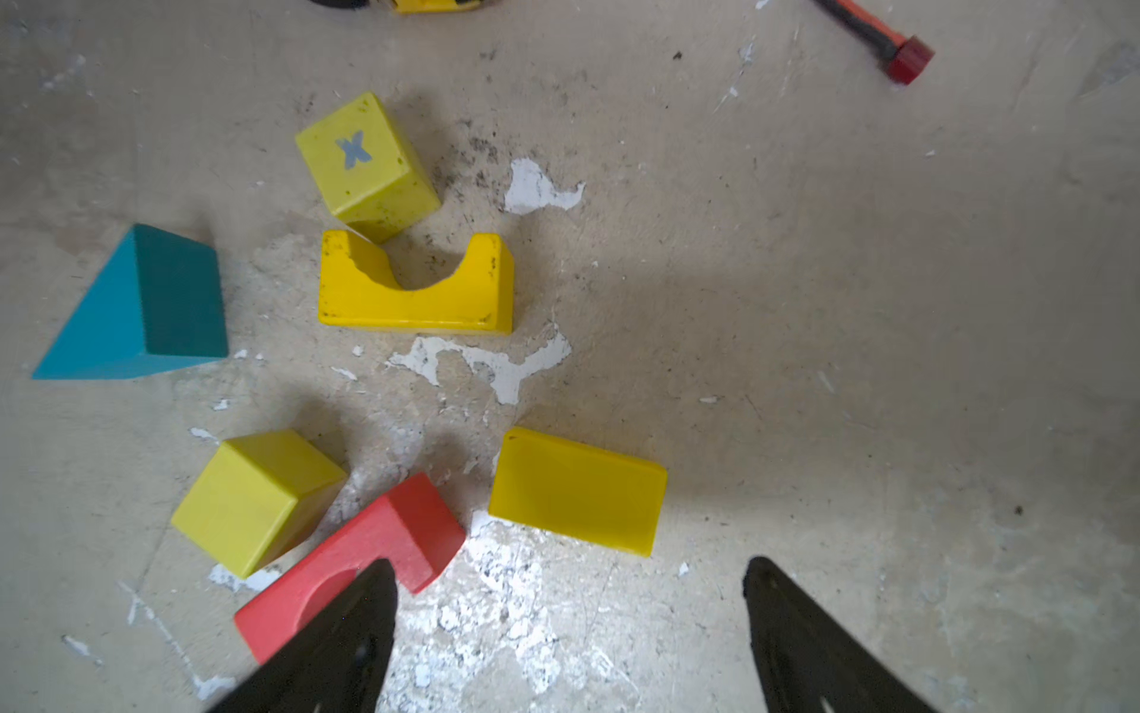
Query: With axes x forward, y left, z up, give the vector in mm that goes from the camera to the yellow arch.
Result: (126, 47, 17)
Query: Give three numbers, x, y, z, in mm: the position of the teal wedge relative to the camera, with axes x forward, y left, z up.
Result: (127, 136, 13)
